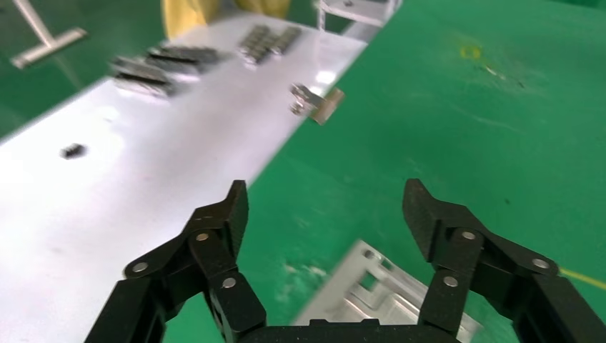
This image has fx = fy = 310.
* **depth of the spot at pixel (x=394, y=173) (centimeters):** 36.4
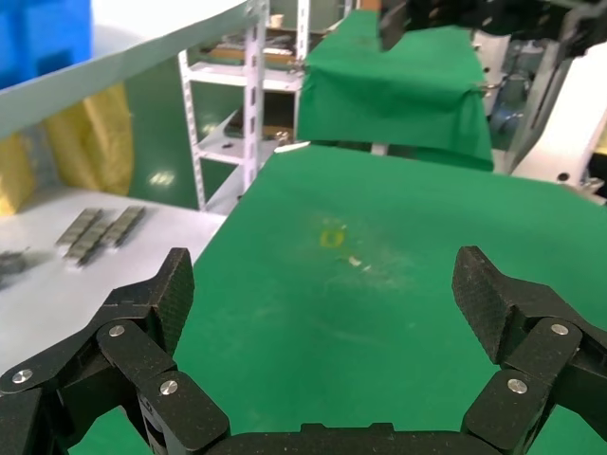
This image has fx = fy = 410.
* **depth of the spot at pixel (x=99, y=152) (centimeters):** 83.8
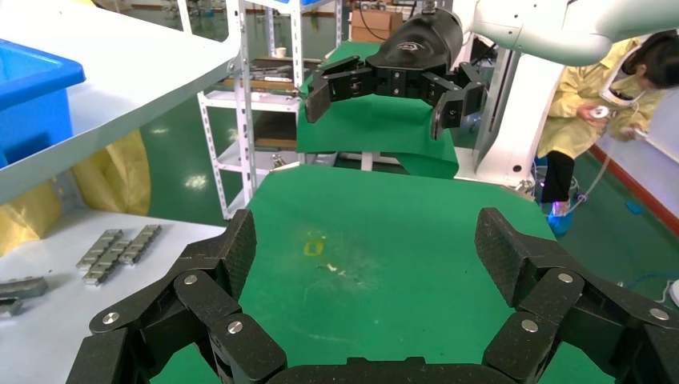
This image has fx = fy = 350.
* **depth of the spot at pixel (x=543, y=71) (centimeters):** 161.7
